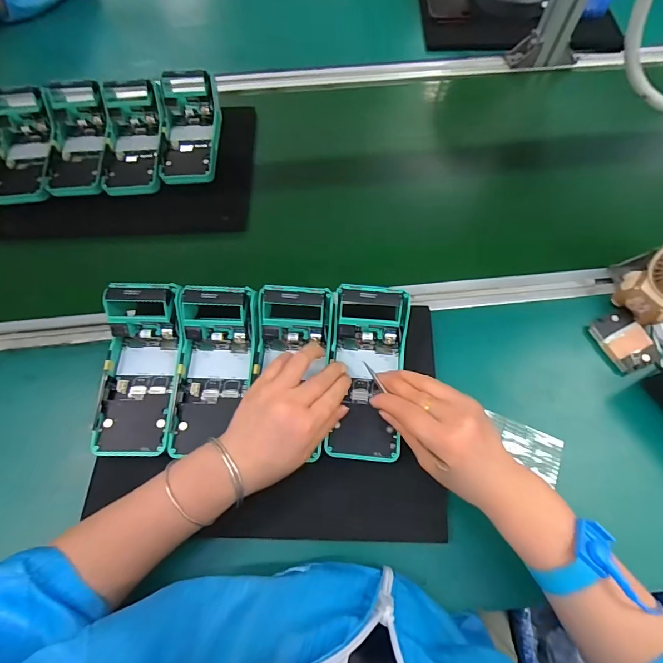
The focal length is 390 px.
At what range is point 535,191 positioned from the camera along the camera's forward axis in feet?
1.981

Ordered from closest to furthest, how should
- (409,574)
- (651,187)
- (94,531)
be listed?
1. (94,531)
2. (409,574)
3. (651,187)

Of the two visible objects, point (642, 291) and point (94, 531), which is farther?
point (642, 291)

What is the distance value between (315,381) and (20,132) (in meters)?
0.607

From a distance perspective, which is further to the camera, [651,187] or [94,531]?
[651,187]

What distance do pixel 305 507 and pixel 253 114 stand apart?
0.589 m

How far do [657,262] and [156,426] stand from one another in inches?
21.65

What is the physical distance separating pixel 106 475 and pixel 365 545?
27.1 cm

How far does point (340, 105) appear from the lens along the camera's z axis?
0.636 m

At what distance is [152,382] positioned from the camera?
1.364 ft

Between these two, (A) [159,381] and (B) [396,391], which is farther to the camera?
(A) [159,381]

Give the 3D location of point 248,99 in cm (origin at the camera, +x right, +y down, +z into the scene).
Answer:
(-13.6, -38.0, 63.2)

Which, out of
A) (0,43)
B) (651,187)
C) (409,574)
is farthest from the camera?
(0,43)

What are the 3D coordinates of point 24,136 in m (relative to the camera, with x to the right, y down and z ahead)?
(-0.465, -0.295, 0.585)

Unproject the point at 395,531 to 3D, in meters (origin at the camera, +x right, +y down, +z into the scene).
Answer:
(0.064, 0.201, 0.389)

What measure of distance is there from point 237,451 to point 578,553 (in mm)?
274

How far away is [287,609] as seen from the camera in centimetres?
24.8

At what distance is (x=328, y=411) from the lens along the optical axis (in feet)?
1.153

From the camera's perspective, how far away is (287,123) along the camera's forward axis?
62.9 centimetres

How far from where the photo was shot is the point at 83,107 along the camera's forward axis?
56.7 cm

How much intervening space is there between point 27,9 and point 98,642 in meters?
1.069

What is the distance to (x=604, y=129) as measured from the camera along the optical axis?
0.542m

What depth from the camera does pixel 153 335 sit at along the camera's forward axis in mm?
421
